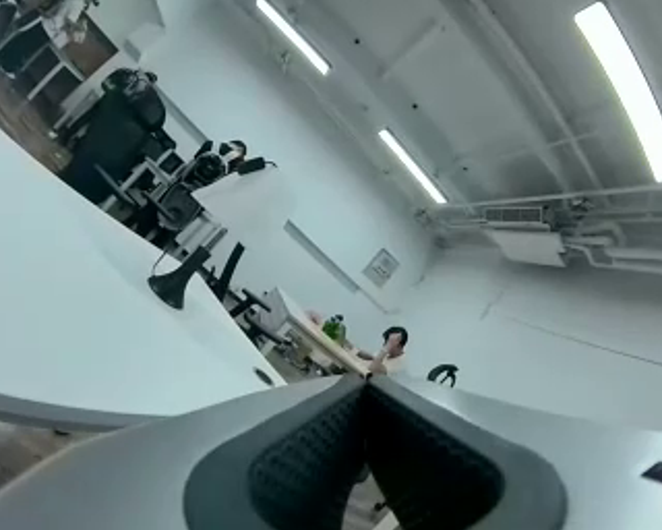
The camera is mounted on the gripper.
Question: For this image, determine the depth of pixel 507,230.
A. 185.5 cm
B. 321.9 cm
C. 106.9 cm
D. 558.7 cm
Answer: B

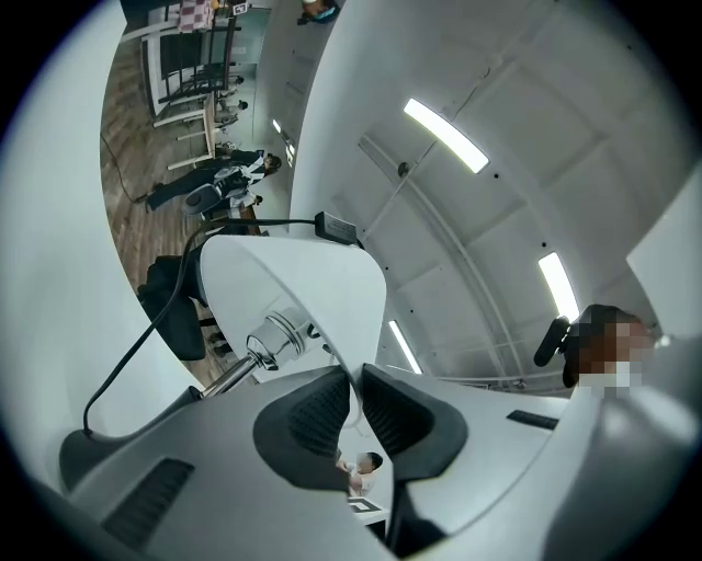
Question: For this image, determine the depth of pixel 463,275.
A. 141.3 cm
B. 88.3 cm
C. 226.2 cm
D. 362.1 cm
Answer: C

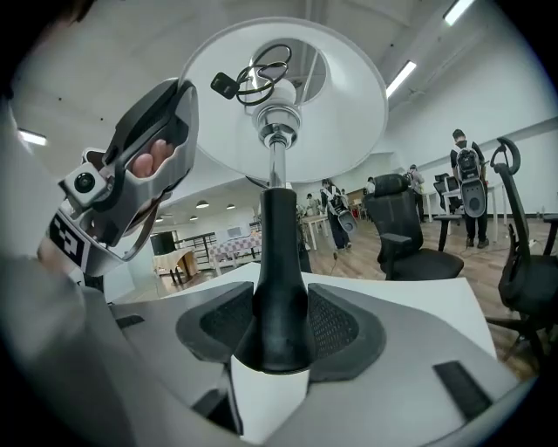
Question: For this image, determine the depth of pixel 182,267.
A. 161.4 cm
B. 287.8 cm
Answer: B

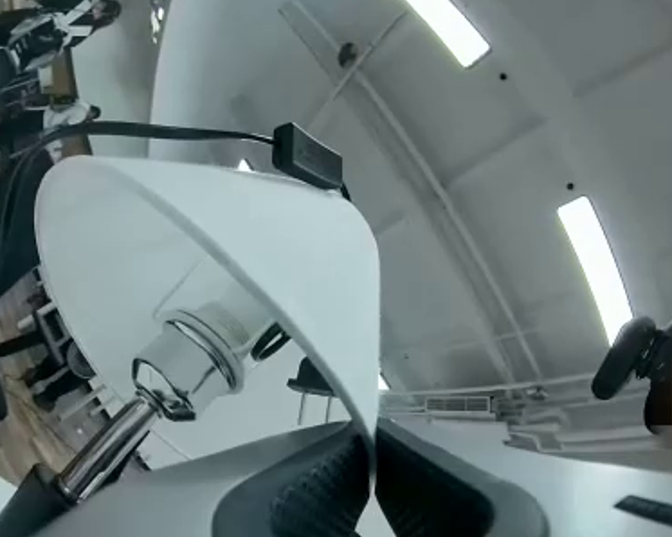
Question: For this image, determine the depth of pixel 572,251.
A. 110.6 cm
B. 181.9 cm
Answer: B

